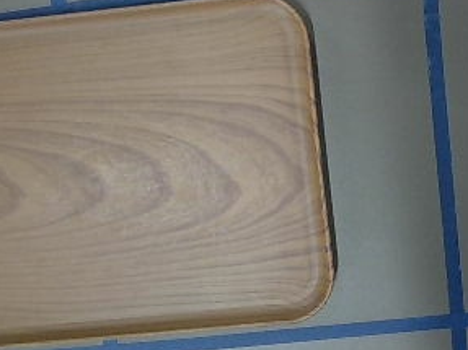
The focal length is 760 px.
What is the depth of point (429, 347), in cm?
52.4
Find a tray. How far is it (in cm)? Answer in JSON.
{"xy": [97, 173], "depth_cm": 51.6}
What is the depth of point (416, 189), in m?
0.51
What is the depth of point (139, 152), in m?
0.51
